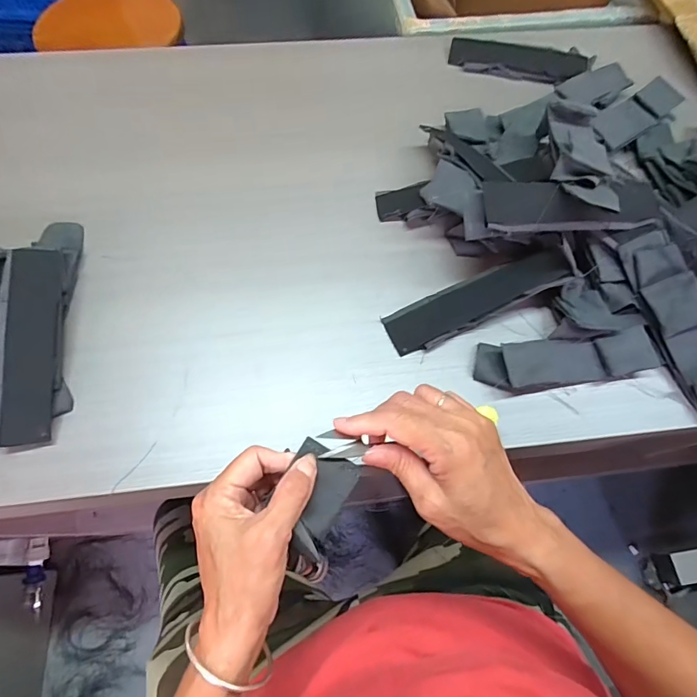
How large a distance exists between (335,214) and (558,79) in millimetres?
361

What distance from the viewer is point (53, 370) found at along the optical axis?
0.404 metres

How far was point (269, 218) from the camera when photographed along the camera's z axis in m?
0.507

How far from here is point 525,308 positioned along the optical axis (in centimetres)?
45.4

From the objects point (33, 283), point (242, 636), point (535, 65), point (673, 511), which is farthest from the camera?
point (673, 511)

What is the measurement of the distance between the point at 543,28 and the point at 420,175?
351 millimetres

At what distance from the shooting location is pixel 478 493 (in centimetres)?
25.5

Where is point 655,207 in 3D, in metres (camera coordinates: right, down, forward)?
(0.313, -0.143, 0.434)

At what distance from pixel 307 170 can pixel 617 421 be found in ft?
1.398

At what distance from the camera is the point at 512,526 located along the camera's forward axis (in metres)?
0.261

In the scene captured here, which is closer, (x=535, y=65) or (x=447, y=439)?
(x=447, y=439)

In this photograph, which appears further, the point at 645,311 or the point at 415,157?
the point at 415,157

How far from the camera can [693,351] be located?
1.336ft

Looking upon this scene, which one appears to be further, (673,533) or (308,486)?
(673,533)

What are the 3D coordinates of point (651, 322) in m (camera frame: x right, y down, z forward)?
(0.302, -0.026, 0.424)

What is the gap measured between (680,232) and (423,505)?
39.3 centimetres

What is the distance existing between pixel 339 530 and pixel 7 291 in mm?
877

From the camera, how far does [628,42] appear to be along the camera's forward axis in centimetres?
58.5

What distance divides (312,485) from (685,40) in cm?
77.6

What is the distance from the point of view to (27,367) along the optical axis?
1.286 feet

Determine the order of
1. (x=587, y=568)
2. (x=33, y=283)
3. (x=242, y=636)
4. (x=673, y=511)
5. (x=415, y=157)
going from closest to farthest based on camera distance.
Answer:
(x=242, y=636) < (x=587, y=568) < (x=33, y=283) < (x=415, y=157) < (x=673, y=511)

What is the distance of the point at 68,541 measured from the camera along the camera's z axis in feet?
3.340

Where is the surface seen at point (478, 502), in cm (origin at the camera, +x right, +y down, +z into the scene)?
(7.8, 9.2, 25.5)
